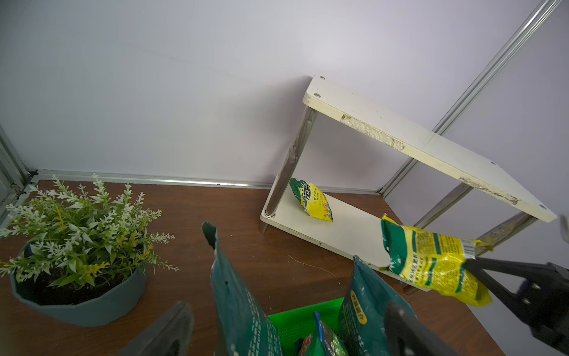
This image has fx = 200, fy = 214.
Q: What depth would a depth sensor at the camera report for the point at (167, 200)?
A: ~0.509 m
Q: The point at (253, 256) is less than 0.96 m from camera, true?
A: yes
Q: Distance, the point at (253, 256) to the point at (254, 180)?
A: ~0.254 m
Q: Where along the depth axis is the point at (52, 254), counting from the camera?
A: ~0.208 m
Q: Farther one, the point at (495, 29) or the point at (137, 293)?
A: the point at (495, 29)
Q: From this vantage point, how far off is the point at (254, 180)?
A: ~0.662 m
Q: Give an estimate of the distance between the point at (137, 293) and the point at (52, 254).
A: ~0.149 m
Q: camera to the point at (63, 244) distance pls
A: ~0.230 m
